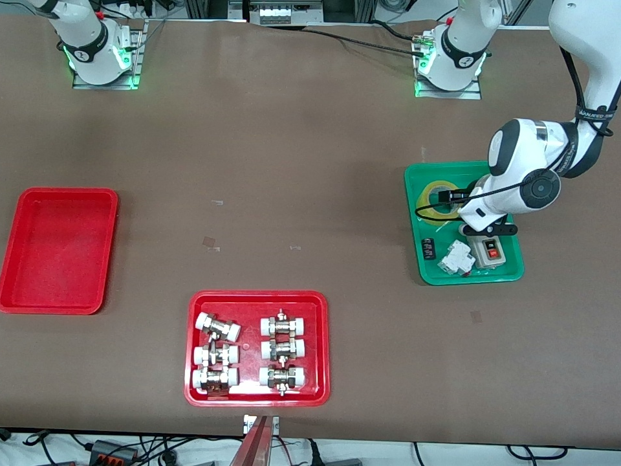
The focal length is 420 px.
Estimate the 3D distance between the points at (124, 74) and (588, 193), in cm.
137.7
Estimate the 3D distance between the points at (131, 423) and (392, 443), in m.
0.596
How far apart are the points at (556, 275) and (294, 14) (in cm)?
180.6
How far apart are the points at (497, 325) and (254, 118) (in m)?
0.849
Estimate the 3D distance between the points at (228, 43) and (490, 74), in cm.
80.6
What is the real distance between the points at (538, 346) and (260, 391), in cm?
68.4
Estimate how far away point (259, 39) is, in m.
1.314
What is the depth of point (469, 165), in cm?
114.9
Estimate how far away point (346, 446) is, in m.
0.960
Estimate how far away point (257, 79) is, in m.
1.268
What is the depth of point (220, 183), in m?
1.167
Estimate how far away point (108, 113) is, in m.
1.241
